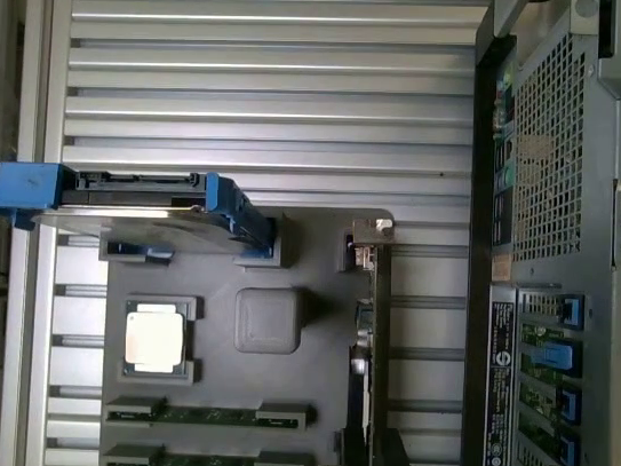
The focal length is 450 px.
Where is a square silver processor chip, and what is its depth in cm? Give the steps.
Location: (154, 329)
Endpoints: (153, 372), (156, 305)
Span in the image = sqrt((156 - 153)**2 + (372 - 305)**2) = 67 px
True span ~ 4.9 cm
Depth = focal length * true span / span in the image = 450 * 4.9 / 67 = 32.9 cm
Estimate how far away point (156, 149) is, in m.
0.36
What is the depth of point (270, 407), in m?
0.33
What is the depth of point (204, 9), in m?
0.36
